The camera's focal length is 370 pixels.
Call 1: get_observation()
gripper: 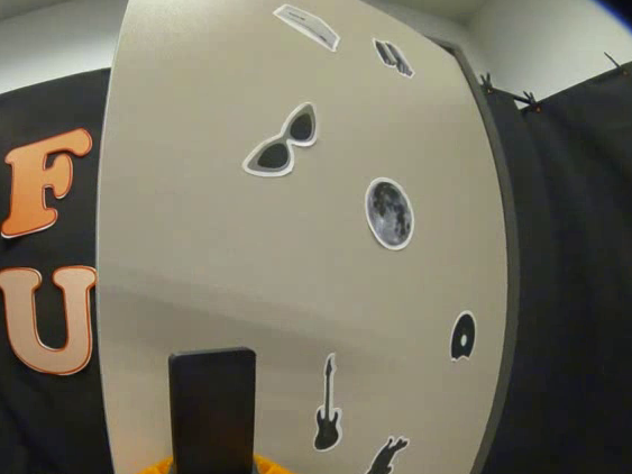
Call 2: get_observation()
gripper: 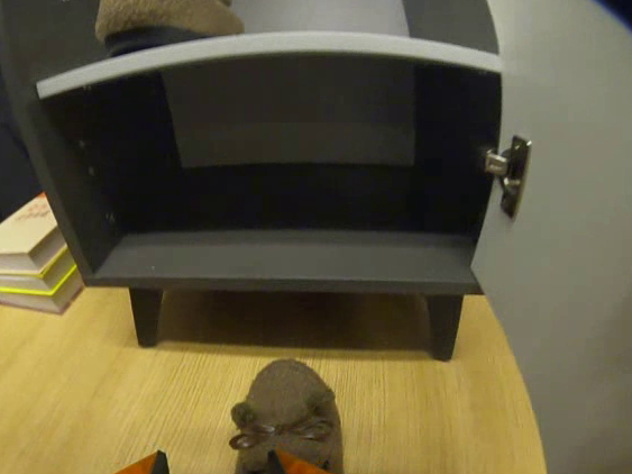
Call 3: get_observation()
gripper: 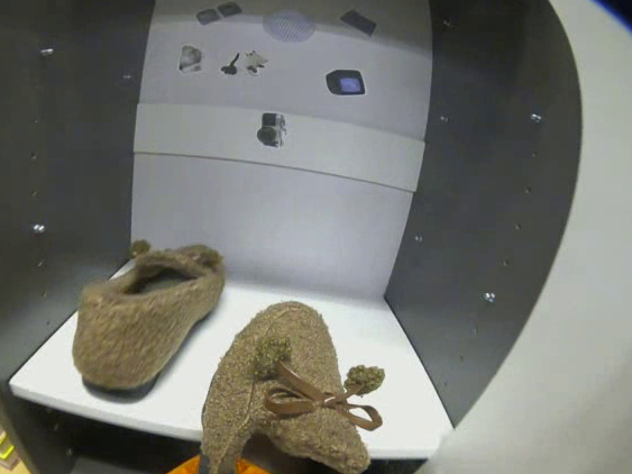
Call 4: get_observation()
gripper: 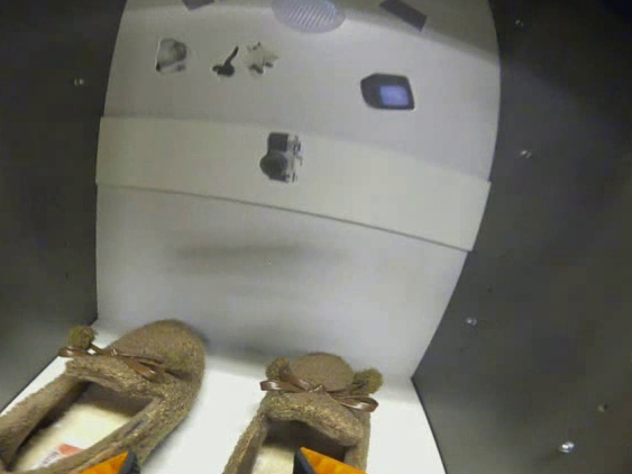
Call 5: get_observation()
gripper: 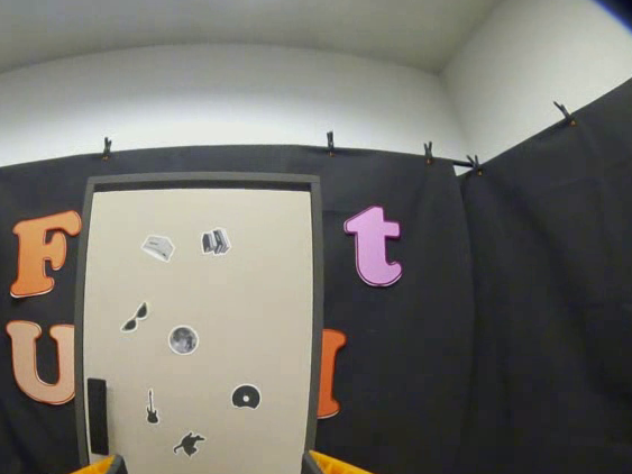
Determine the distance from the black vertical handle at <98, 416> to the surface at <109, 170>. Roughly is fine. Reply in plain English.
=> Straight line: 109 cm.
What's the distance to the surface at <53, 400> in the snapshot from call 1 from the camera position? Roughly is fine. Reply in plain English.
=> Close to 65 cm.
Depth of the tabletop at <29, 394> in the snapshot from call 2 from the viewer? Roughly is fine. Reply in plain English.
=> Estimated at 26 cm.
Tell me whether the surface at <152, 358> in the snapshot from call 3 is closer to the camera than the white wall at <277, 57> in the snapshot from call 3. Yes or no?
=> Yes.
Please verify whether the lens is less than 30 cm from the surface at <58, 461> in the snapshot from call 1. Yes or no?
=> No.
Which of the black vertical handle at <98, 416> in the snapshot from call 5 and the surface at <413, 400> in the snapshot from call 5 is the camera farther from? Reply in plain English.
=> The surface at <413, 400> in the snapshot from call 5 is the farther one.
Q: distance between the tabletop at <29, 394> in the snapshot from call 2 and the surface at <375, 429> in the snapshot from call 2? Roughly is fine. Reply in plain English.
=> About 35 cm apart.
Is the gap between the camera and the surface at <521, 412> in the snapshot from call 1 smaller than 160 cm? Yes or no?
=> Yes.
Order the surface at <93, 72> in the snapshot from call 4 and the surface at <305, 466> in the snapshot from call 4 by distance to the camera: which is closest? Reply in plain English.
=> The surface at <305, 466> in the snapshot from call 4 is closer to the camera.
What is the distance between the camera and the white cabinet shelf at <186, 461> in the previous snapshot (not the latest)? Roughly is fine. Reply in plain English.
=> Depth: 17 cm.
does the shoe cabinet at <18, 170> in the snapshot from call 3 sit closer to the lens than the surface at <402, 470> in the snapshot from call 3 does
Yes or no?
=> Yes.
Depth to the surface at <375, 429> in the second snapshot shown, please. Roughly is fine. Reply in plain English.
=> That's 27 cm.
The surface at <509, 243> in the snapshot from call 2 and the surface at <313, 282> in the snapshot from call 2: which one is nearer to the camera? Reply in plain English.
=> The surface at <509, 243> in the snapshot from call 2 is nearer the lens.
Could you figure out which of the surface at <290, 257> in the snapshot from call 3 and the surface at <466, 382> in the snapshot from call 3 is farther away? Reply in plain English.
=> The more distant is the surface at <290, 257> in the snapshot from call 3.
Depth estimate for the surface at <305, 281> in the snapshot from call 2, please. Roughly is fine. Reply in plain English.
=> Around 28 cm.
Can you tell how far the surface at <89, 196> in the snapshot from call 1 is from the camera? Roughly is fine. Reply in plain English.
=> 76 cm or so.
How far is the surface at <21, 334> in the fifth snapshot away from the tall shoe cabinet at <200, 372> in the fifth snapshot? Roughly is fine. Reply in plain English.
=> It's about 95 cm.
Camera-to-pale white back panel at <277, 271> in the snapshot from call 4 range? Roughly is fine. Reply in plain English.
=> 32 cm, roughly.
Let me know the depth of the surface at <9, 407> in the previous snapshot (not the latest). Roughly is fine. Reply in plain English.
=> I'd estimate 18 cm.
